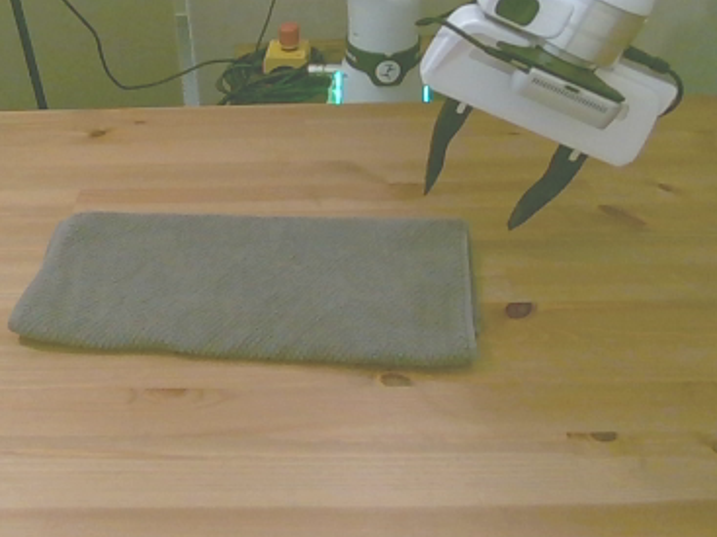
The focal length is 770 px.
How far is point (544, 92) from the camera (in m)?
0.640
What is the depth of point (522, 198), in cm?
70.6
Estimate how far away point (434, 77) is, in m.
0.650
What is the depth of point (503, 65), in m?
0.639
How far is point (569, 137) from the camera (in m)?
0.653
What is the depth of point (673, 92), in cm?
63.7
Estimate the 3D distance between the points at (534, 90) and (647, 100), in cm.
8.9
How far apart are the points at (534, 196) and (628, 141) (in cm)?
9.1
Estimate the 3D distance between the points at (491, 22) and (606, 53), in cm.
9.0
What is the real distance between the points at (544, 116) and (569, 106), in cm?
2.1
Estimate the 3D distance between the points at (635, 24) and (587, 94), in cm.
7.2
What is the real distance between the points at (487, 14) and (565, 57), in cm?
7.1
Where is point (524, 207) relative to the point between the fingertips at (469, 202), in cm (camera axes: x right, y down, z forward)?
4.4, 0.4, -1.9
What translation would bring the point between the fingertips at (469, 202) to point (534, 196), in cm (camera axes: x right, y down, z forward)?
5.1, -0.7, -2.6
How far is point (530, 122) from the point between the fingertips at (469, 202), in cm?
10.1
